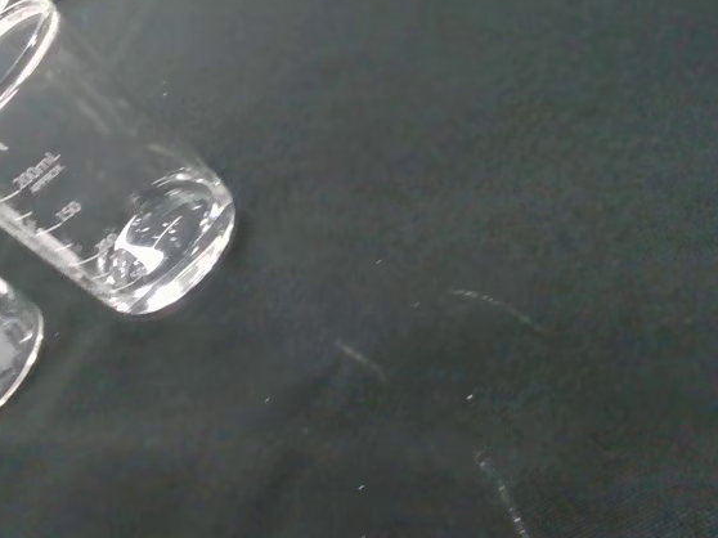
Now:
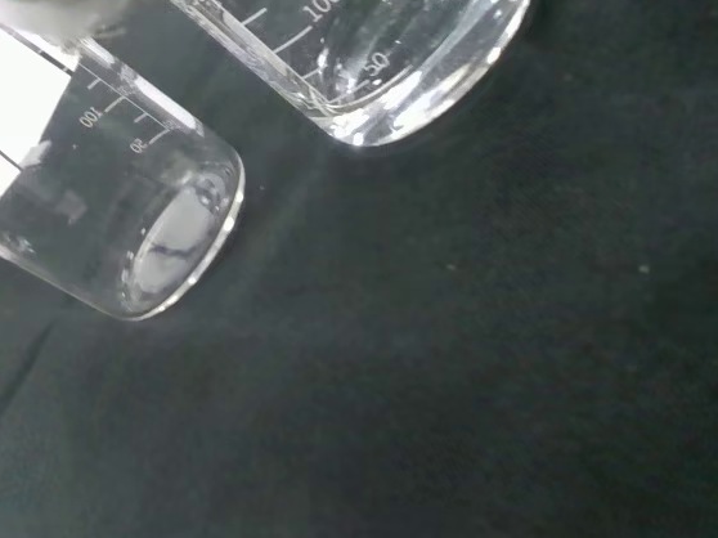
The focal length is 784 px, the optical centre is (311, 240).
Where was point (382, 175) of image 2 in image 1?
[141, 336]
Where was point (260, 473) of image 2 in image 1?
[59, 531]
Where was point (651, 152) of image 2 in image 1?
[277, 340]
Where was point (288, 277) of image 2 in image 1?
[76, 402]
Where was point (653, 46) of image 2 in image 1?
[284, 279]
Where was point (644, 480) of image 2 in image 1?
[255, 506]
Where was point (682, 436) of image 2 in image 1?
[272, 485]
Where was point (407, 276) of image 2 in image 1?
[153, 403]
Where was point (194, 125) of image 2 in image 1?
[1, 285]
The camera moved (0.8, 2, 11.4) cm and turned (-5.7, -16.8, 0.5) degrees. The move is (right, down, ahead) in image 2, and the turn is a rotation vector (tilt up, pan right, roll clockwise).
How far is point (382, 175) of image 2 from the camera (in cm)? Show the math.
Match in image 1: (141, 336)
Lens distortion: small
Without the rotation = (141, 336) rotated by (5.7, 16.8, -0.5) degrees = (375, 256)
Shift in y = 256 - 175 = 81 px
Pixels from centre = 256 - 240 = 16 px
Depth = (focal length * move down - pixels from centre * move ahead) / shift = (784 * 2 - 16 * 11.4) / 81 = (1568 - 182.4) / 81 = 1385.6 / 81 = 17.1 cm
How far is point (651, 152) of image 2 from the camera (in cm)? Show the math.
Match in image 1: (277, 340)
Lens distortion: small
Without the rotation = (277, 340) rotated by (5.7, 16.8, -0.5) degrees = (511, 262)
Shift in x = 511 - 651 = -140 px
Pixels from centre = 511 - 311 = 200 px
Depth = (focal length * move right - pixels from centre * move ahead) / shift = (784 * 0.8 - 200 * 11.4) / (-140) = (627.2 - 2280) / (-140) = -1652.8 / (-140) = 11.8 cm
